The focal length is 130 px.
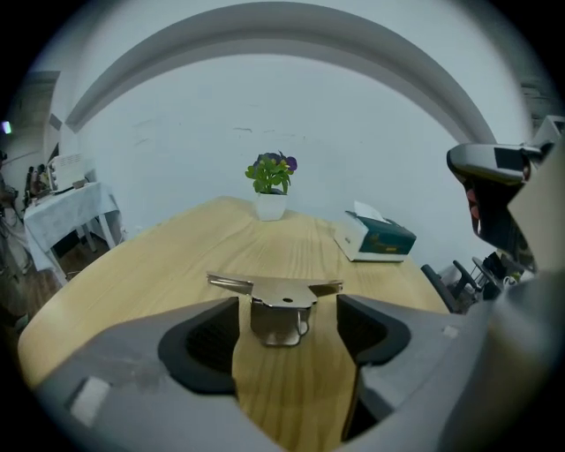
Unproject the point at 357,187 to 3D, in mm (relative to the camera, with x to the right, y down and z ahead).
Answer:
(297, -162, 487)

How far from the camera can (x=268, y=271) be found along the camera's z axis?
7.22 inches

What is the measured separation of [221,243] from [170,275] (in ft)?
0.310

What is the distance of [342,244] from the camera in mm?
264

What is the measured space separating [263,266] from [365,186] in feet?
1.689

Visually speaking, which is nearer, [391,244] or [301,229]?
[391,244]

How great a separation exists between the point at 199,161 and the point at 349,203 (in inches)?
25.56

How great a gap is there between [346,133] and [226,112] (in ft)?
1.481

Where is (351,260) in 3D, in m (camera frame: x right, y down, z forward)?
(0.128, 0.064, 0.234)

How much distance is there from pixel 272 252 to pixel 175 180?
62.1cm

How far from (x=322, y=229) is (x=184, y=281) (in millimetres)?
310

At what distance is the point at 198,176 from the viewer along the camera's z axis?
0.492 metres

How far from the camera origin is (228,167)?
0.476 m

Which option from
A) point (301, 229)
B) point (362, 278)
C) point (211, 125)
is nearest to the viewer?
point (362, 278)

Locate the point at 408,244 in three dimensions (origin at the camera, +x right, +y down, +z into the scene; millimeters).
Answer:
(265, 35, 223)

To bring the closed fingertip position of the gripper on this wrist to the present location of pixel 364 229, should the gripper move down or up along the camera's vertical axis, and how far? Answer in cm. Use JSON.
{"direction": "up", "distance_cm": 4.9}

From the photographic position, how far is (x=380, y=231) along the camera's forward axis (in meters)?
0.201

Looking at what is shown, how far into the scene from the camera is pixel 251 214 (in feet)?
1.083

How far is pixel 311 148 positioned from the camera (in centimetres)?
43.6

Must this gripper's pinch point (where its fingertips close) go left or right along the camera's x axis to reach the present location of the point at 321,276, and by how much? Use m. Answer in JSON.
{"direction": "right", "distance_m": 0.049}

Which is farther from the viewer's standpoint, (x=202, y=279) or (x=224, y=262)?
(x=224, y=262)

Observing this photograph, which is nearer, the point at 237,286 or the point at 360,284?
the point at 237,286

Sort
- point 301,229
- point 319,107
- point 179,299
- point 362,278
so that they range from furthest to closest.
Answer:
point 319,107 > point 301,229 > point 362,278 > point 179,299

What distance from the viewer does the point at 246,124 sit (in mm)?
403

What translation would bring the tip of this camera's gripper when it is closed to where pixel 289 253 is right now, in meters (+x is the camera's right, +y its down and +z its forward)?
(0.000, -0.008, 0.117)

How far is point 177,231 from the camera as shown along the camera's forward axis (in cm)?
21.0

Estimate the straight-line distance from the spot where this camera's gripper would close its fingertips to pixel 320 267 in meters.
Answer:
0.114
